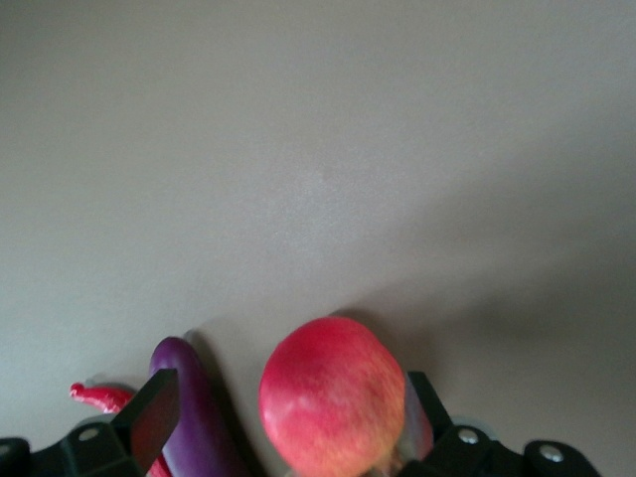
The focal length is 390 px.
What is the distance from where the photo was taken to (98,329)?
29.3 centimetres

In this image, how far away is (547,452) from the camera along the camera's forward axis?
0.313ft

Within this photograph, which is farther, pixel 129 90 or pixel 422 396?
pixel 129 90

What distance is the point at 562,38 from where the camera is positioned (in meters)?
0.185

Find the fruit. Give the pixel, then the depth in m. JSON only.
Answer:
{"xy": [333, 398], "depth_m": 0.164}

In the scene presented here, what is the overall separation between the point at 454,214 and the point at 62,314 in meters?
0.303

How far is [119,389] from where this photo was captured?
292 mm

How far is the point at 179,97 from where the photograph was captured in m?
0.251

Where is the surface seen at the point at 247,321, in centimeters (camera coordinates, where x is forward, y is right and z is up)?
(25.3, -4.8, -5.4)

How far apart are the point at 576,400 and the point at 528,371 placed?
2.7cm

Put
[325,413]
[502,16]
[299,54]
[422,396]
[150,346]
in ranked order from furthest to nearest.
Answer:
[150,346] → [299,54] → [502,16] → [325,413] → [422,396]

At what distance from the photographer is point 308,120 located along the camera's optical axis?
227 millimetres

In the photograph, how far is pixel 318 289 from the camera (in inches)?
9.29

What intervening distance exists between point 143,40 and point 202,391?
0.233 m

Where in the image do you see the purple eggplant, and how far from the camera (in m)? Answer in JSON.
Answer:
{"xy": [195, 418], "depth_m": 0.232}

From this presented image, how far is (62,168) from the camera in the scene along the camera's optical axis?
0.286 metres

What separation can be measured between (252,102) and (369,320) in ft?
0.492

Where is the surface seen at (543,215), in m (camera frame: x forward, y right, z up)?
(0.196, 0.114, 0.013)

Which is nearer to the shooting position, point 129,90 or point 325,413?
point 325,413
